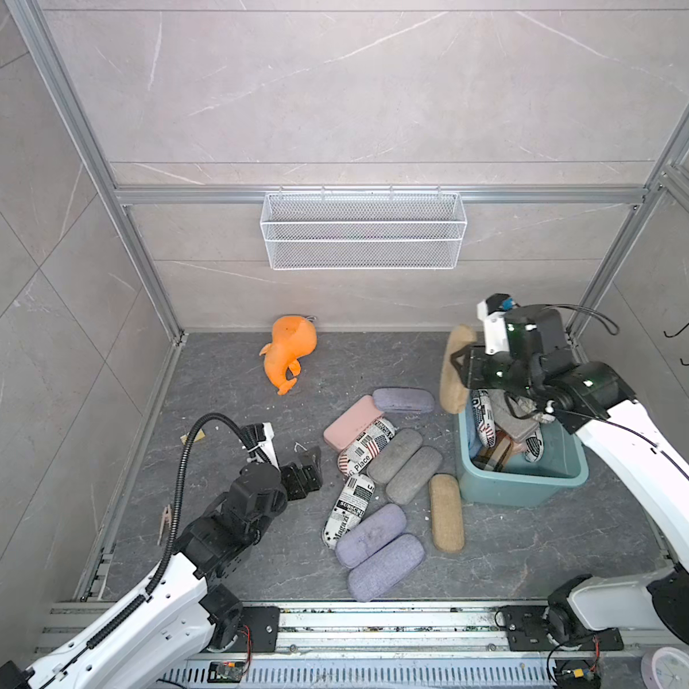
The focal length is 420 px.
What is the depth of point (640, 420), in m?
0.466
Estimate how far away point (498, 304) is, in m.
0.636
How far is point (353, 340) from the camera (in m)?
1.216
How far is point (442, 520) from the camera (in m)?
0.848
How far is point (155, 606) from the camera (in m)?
0.490
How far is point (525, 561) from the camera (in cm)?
83.0
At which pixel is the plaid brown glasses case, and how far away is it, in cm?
(479, 459), 92.3 cm
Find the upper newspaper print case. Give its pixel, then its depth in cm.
(533, 447), 92.7 cm
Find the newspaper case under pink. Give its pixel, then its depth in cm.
(351, 459), 92.9 cm
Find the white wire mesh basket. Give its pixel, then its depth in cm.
(306, 235), 90.1 cm
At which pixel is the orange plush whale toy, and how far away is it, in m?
(294, 336), 1.110 m
